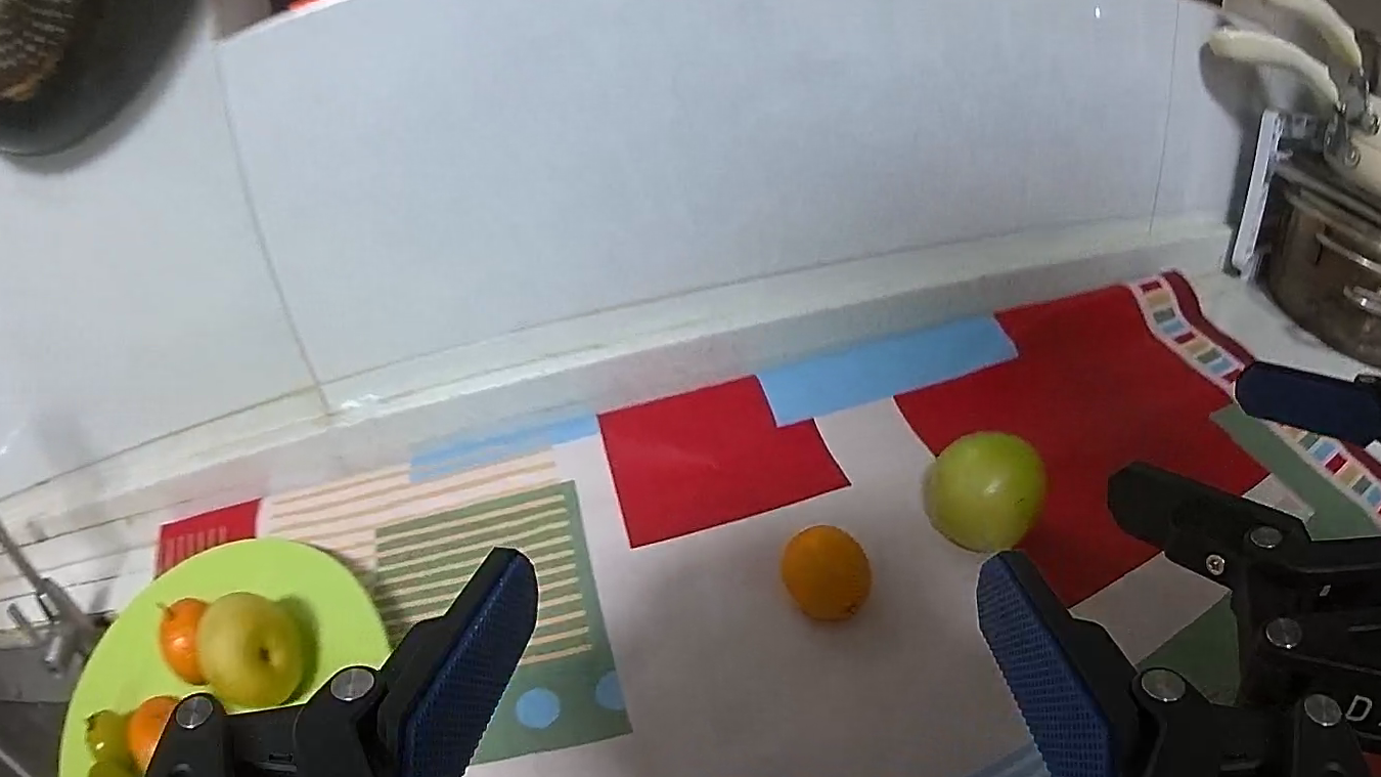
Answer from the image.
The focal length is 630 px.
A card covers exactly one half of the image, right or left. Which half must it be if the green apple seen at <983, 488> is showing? Left.
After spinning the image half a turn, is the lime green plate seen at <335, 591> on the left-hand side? No.
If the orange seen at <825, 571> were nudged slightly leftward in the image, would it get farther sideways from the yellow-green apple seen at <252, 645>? No.
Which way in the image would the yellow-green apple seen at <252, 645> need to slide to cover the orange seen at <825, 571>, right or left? Right.
